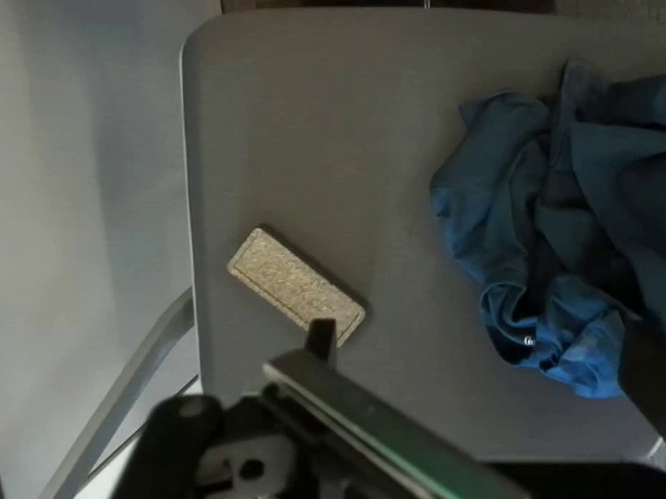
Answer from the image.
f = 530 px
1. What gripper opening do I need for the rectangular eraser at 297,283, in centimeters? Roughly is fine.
about 6 cm
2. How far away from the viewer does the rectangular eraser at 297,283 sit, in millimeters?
about 488 mm
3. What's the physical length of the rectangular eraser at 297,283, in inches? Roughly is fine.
about 5 in
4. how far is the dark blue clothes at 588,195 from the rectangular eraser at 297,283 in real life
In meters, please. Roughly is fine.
about 0.26 m
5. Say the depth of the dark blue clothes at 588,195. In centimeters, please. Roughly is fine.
about 42 cm
